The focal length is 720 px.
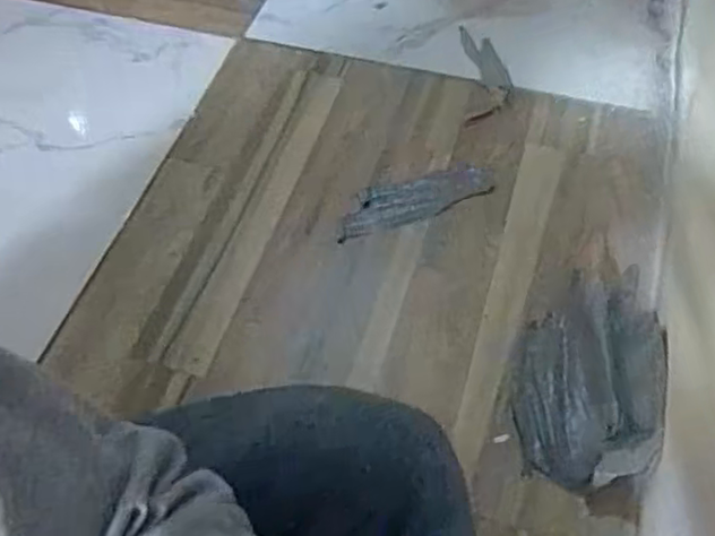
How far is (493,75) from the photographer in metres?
0.792

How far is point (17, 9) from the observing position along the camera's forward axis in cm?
92.4

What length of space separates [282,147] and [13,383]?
0.502 m

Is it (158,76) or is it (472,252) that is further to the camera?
(158,76)

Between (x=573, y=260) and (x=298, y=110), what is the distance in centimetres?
32.8

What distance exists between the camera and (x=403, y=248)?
2.216ft

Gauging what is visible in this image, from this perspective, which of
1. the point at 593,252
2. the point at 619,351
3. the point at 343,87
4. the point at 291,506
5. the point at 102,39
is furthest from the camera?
the point at 102,39

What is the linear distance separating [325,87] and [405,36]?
5.23 inches

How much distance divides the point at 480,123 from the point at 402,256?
0.612 feet

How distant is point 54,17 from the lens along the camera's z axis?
907mm

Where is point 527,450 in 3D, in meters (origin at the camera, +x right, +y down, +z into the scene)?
(0.135, 0.142, 0.573)

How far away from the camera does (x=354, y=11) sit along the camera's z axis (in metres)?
0.872

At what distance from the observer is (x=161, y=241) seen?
70.6cm

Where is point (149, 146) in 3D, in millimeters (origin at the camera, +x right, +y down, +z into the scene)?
(-221, -132, 784)

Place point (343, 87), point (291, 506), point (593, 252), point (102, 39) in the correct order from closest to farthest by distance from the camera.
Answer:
point (291, 506)
point (593, 252)
point (343, 87)
point (102, 39)

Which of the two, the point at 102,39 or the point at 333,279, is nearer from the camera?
the point at 333,279

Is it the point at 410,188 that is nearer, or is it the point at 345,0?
the point at 410,188

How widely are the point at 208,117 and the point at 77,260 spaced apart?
205 mm

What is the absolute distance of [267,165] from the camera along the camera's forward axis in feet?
2.406

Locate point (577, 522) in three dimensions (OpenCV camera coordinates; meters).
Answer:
(0.164, 0.188, 0.543)

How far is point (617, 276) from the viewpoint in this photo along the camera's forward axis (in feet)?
2.076

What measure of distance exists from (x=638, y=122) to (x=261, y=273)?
1.393ft

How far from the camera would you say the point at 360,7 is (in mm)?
876
